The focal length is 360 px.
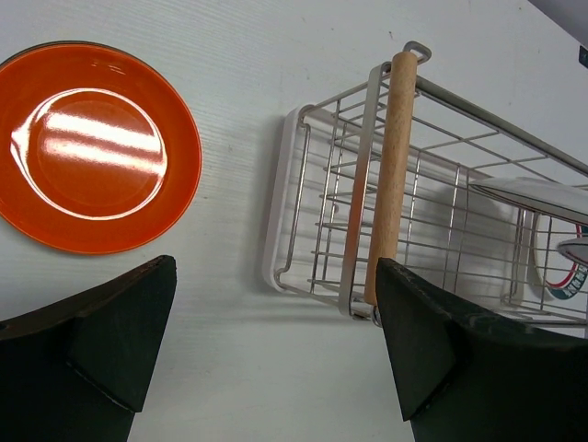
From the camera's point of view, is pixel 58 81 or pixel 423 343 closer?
pixel 423 343

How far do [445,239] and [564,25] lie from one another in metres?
0.502

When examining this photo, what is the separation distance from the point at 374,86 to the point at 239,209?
166 millimetres

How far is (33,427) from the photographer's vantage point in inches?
2.76

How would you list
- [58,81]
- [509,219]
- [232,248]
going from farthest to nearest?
[509,219] → [232,248] → [58,81]

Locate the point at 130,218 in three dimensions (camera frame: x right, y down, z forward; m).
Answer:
(-0.131, -0.002, 0.285)

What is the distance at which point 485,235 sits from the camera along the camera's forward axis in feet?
1.725

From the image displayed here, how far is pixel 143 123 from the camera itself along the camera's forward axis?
29.2 centimetres

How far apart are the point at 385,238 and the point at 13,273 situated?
26.2 centimetres

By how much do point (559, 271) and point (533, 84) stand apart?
0.335 metres

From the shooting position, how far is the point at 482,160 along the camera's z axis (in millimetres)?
540

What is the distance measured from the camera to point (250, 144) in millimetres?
350

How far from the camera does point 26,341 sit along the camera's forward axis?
65mm

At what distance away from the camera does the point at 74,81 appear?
10.36 inches

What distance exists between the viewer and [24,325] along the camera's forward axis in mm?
75

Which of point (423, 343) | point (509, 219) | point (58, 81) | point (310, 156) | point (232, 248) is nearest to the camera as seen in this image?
point (423, 343)

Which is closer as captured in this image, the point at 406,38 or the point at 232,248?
the point at 232,248

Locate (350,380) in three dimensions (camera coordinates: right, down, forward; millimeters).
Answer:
(65, 185, 416)

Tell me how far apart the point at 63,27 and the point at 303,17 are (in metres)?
0.225

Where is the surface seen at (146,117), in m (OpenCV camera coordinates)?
(-0.121, -0.085, 0.293)

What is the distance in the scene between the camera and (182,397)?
319 mm

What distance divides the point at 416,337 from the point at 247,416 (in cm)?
30.7

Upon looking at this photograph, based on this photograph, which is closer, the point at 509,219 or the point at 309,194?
the point at 309,194
